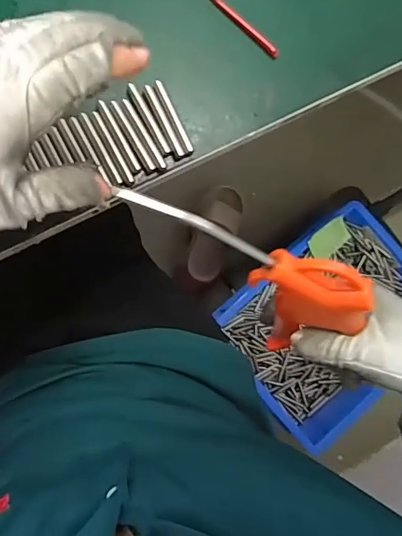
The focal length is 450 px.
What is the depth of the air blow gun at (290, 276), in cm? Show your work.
Edge pixels: (114, 195), (373, 283)
True size ≈ 16.3 cm
Size in the image = sqrt((373 - 114)^2 + (283 - 195)^2) = 274 px
Depth = focal length * true size / size in the image = 450 * 16.3 / 274 = 26.8 cm
